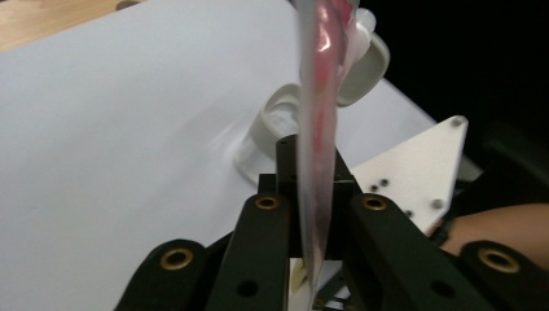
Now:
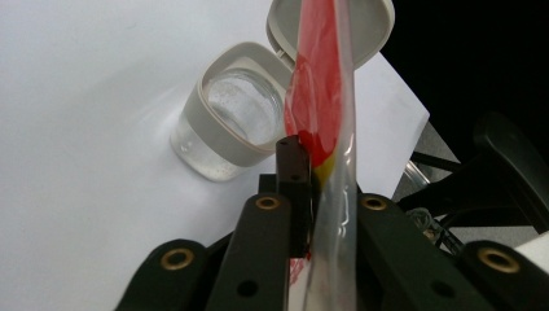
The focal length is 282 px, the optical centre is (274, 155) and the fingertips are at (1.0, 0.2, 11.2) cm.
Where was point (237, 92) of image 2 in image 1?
[281, 122]
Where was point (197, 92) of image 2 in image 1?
[261, 117]
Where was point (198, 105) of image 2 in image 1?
[262, 126]
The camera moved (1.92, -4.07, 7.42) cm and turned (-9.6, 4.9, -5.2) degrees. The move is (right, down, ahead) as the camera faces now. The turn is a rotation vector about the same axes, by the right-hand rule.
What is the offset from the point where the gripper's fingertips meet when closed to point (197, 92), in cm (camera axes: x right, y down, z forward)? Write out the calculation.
In image 1: (261, 117)
Lens distortion: small
With the camera's turn undone = (261, 117) rotated by (9.6, -4.9, 5.2) degrees = (242, 65)
Shift in x = 242 − 197 = 45 px
Pixels from centre = 242 − 274 = -32 px
Depth = (focal length × move right − pixels from centre × move ahead) / shift = (282 × 1.92 − (-32) × 7.42) / 45 = (541.44 − (-237.44)) / 45 = 778.88 / 45 = 17.3 cm
Right of the camera = (x − centre x) × depth / focal length = (197 − 274) × 17.3 / 282 = -4.7 cm
Down from the camera = (y − centre y) × depth / focal length = (92 − 155) × 17.3 / 282 = -3.9 cm
Offset = (right, down, depth) − fingertips = (-4.7, -3.9, 17.3) − (1.0, 0.2, 11.2) = (-5.7, -4.1, 6.1) cm
Between the fingers? no
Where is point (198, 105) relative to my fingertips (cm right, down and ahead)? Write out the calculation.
In image 1: (262, 126)
Lens distortion: small
With the camera's turn undone = (262, 126) rotated by (9.6, -4.9, 5.2) degrees = (242, 74)
Shift in x = 242 − 198 = 44 px
Pixels from centre = 242 − 274 = -32 px
Depth = (focal length × move right − pixels from centre × move ahead) / shift = (282 × 1.92 − (-32) × 7.42) / 44 = (541.44 − (-237.44)) / 44 = 778.88 / 44 = 17.7 cm
Right of the camera = (x − centre x) × depth / focal length = (198 − 274) × 17.7 / 282 = -4.8 cm
Down from the camera = (y − centre y) × depth / focal length = (105 − 155) × 17.7 / 282 = -3.1 cm
Offset = (right, down, depth) − fingertips = (-4.8, -3.1, 17.7) − (1.0, 0.2, 11.2) = (-5.8, -3.3, 6.5) cm
Between the fingers? no
